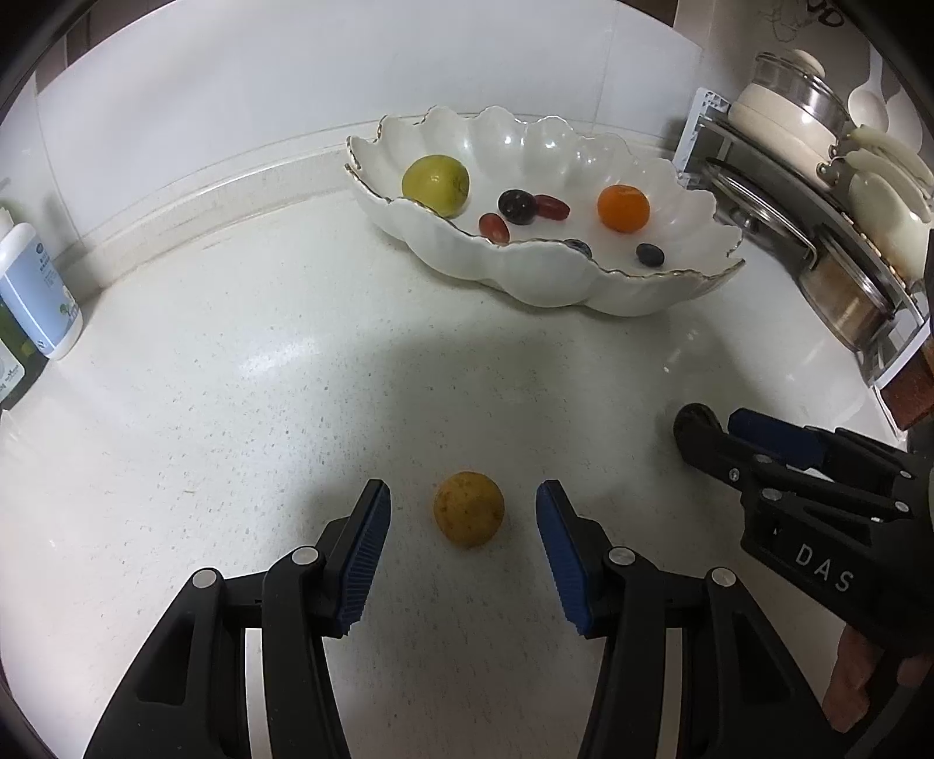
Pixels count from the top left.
<question>Looking at the picture, what's the actual width of the small round yellow-green fruit located at 468,499? Report lengths in inches. Digits only.</question>
<answer>1.0</answer>
<question>How far is the white scalloped bowl located at 504,151 from me, looking through this camera? Report lengths in inches. Digits only.</question>
<answer>11.2</answer>
<question>How far does the small round yellow-green fruit located at 468,499 lie from the point of view of this shot? Report lengths in inches. Digits only.</question>
<answer>4.8</answer>
<question>dist the small round yellow-green fruit located at 468,499 to the white scalloped bowl located at 504,151? Report lengths in inches. Digits only.</question>
<answer>12.6</answer>
